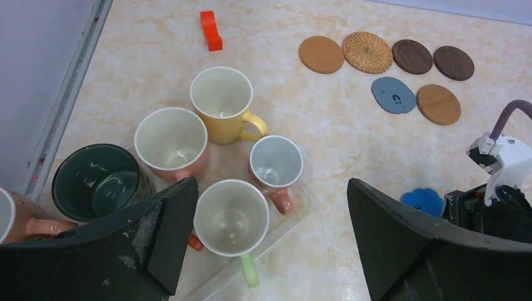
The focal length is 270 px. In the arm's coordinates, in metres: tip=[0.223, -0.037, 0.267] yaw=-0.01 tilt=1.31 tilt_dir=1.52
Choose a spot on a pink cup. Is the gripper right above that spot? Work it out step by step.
Pink cup: pixel (22, 224)
Where the gripper would land: (246, 238)
Gap right in the image ≈ -0.229 m
Gap up in the image ≈ 0.002 m
Image right, in the arm's axes = (cos(yaw), sin(yaw)) = (cos(-0.01), sin(-0.01)) = (1.000, -0.010)
Image up, in the arm's axes = (-sin(yaw), cos(yaw)) = (0.010, 1.000)
Move = gap right × image right + gap up × image up = -0.229 × (1.000, -0.010) + 0.002 × (0.010, 1.000) = (-0.229, 0.004) m
Target = tip + move = (0.223, -0.037) + (-0.229, 0.004) = (-0.006, -0.033) m
Distance to move = √((-0.229)² + 0.004²) = 0.229 m
Lined up (within 0.02 m)? 0.229 ≥ 0.02, so no
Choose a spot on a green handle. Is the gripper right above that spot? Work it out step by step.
Green handle: pixel (246, 260)
Where the gripper would land: (246, 238)
Gap right in the image ≈ -0.003 m
Gap up in the image ≈ -0.029 m
Image right, in the arm's axes = (cos(yaw), sin(yaw)) = (cos(-0.01), sin(-0.01)) = (1.000, -0.010)
Image up, in the arm's axes = (-sin(yaw), cos(yaw)) = (0.010, 1.000)
Move = gap right × image right + gap up × image up = -0.003 × (1.000, -0.010) + (-0.029) × (0.010, 1.000) = (-0.003, -0.029) m
Target = tip + move = (0.223, -0.037) + (-0.003, -0.029) = (0.220, -0.066) m
Distance to move = √((-0.003)² + (-0.029)²) = 0.029 m
Lined up (within 0.02 m)? 0.029 ≥ 0.02, so no
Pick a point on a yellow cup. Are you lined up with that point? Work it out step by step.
Yellow cup: pixel (220, 87)
Where the gripper would land: (246, 238)
Gap right in the image ≈ -0.048 m
Gap up in the image ≈ 0.202 m
Image right, in the arm's axes = (cos(yaw), sin(yaw)) = (cos(-0.01), sin(-0.01)) = (1.000, -0.010)
Image up, in the arm's axes = (-sin(yaw), cos(yaw)) = (0.010, 1.000)
Move = gap right × image right + gap up × image up = -0.048 × (1.000, -0.010) + 0.202 × (0.010, 1.000) = (-0.046, 0.202) m
Target = tip + move = (0.223, -0.037) + (-0.046, 0.202) = (0.177, 0.165) m
Distance to move = √((-0.046)² + 0.202²) = 0.207 m
Lined up (within 0.02 m)? 0.207 ≥ 0.02, so no
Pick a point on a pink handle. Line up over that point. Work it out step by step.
Pink handle: pixel (280, 197)
Where the gripper would land: (246, 238)
Gap right in the image ≈ 0.038 m
Gap up in the image ≈ 0.046 m
Image right, in the arm's axes = (cos(yaw), sin(yaw)) = (cos(-0.01), sin(-0.01)) = (1.000, -0.010)
Image up, in the arm's axes = (-sin(yaw), cos(yaw)) = (0.010, 1.000)
Move = gap right × image right + gap up × image up = 0.038 × (1.000, -0.010) + 0.046 × (0.010, 1.000) = (0.038, 0.046) m
Target = tip + move = (0.223, -0.037) + (0.038, 0.046) = (0.261, 0.009) m
Distance to move = √(0.038² + 0.046²) = 0.060 m
Lined up already (within 0.02 m)? 0.060 ≥ 0.02, so no
